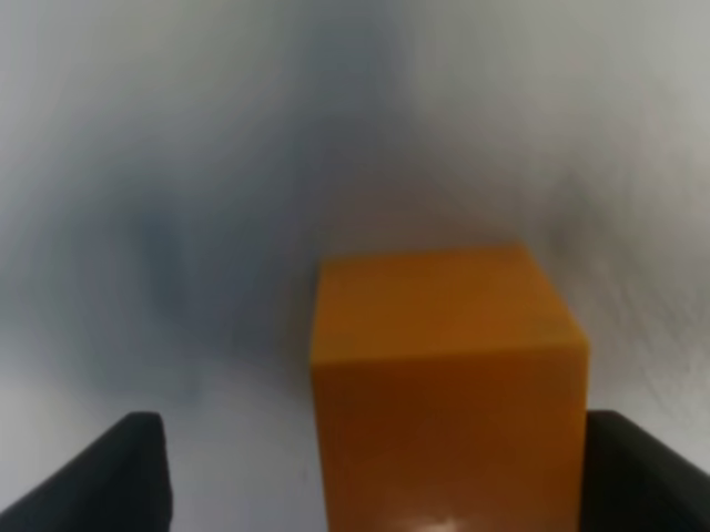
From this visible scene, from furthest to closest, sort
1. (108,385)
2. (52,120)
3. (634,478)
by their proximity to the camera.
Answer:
(108,385), (52,120), (634,478)

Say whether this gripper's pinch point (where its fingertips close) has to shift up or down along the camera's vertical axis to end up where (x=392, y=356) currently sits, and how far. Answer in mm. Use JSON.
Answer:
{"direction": "up", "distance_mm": 17}

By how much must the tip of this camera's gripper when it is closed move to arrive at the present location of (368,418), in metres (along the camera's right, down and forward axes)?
(-0.002, -0.007, -0.021)

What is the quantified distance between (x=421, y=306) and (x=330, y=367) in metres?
0.02

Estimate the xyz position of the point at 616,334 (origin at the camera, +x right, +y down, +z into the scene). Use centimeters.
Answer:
(5.4, 1.3, 14.3)

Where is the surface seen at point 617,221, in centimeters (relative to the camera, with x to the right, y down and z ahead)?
(5.0, -1.0, 13.3)

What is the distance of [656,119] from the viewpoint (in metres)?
0.12

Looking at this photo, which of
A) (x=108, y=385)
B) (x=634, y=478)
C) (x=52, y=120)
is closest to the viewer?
(x=634, y=478)

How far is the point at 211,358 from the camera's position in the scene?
14.4cm

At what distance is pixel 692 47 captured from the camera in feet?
0.40

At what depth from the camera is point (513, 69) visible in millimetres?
122

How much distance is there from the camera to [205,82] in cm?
12.2

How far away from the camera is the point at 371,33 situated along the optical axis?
0.12 m

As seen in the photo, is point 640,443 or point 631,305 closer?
point 640,443

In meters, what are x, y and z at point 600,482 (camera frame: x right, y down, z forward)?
(0.040, 0.035, 0.113)

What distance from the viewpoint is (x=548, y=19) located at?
4.67 inches

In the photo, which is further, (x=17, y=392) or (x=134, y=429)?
(x=17, y=392)

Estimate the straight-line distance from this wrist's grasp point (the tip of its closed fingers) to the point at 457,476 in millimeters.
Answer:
21

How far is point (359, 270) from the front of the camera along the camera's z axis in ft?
0.43

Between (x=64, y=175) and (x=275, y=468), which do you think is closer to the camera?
(x=64, y=175)

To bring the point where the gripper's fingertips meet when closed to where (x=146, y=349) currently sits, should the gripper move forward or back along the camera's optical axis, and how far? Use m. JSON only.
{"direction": "forward", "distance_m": 0.020}

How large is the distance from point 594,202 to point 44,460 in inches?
5.18

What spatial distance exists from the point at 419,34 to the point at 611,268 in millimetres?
60

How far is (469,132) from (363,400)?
55 mm

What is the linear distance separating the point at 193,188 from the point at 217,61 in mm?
24

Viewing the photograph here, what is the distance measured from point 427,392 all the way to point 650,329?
0.07 meters

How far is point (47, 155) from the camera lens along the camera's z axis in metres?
0.13
